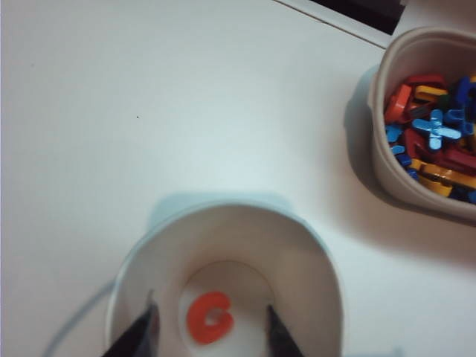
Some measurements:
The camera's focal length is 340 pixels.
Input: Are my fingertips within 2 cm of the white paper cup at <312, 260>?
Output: no
